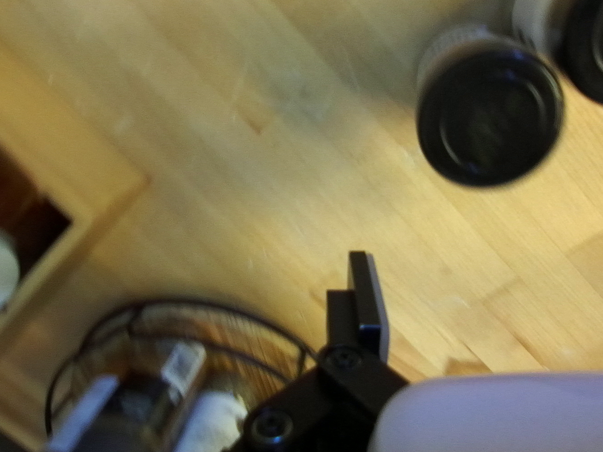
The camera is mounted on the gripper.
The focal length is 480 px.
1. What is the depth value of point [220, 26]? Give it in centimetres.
about 25.9 cm
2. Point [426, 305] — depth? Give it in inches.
about 12.1 in
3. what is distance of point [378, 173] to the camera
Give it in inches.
about 10.9 in
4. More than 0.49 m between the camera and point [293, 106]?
nope
